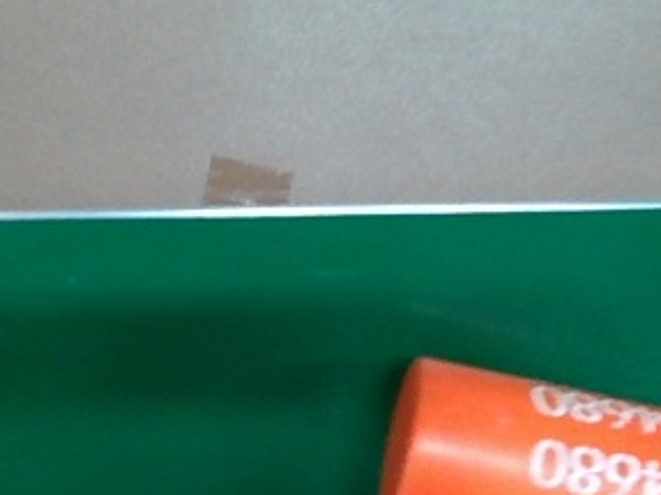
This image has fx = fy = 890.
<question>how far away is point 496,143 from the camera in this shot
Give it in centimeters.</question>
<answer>Approximately 31.5 centimeters.</answer>
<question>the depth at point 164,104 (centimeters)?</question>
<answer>Approximately 31.3 centimeters.</answer>
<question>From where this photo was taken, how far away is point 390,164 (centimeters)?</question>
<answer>Approximately 31.5 centimeters.</answer>
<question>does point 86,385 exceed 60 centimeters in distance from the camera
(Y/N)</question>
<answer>N.</answer>
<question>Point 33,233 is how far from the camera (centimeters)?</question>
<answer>Approximately 24.6 centimeters.</answer>
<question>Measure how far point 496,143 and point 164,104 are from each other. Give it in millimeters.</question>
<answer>Approximately 115 millimeters.</answer>
